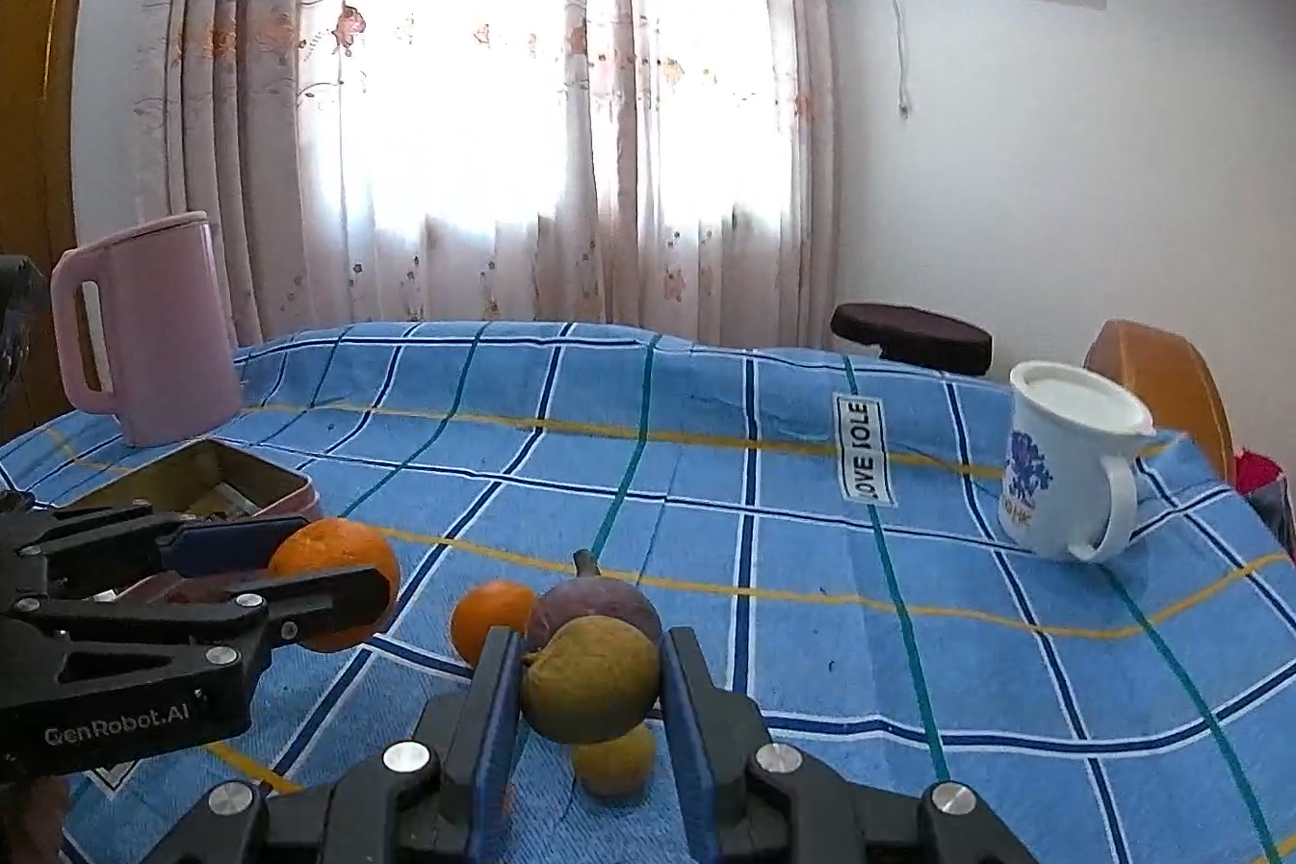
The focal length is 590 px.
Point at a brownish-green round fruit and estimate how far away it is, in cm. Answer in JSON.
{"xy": [591, 682], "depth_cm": 10.8}
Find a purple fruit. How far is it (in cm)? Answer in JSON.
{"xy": [586, 595], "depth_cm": 19.4}
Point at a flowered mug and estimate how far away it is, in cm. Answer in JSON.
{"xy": [1078, 431], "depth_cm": 23.2}
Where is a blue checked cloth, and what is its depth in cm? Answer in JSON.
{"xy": [613, 439], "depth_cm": 41.7}
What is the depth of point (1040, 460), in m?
0.260
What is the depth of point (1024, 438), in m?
0.268
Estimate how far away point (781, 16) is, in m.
1.582
